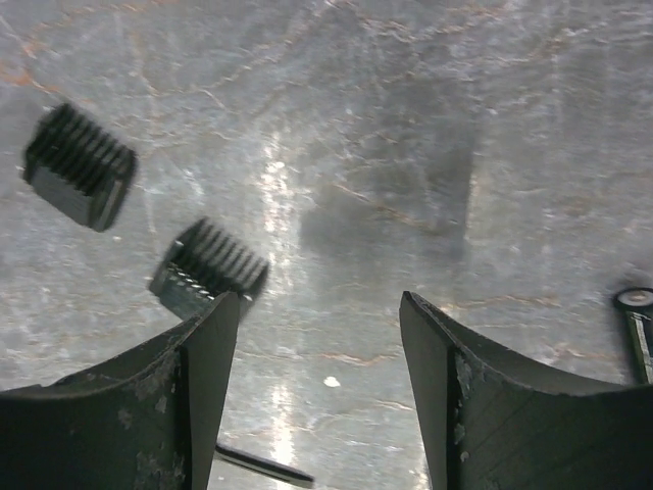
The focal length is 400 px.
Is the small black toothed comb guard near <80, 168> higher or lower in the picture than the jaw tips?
Higher.

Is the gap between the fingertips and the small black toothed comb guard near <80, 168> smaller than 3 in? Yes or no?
No.

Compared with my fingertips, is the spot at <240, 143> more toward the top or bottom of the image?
Top.

